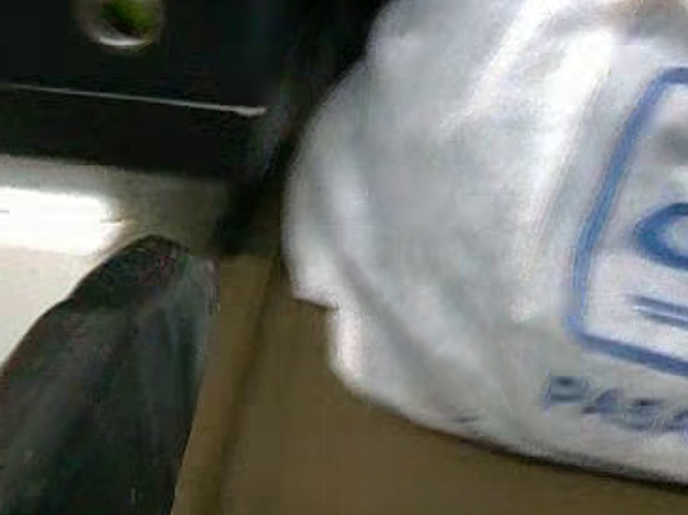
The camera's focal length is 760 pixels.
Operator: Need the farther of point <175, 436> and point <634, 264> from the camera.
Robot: point <634, 264>
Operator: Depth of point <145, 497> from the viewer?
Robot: approx. 7.8 centimetres
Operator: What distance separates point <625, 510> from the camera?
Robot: approx. 27.1 centimetres
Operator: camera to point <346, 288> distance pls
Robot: approx. 33.0 centimetres
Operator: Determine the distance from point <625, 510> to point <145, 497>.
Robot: approx. 23.9 centimetres
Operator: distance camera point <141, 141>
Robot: approx. 29.5 centimetres
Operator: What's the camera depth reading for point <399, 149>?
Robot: approx. 29.3 centimetres
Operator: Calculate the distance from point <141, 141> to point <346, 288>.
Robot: approx. 10.4 centimetres
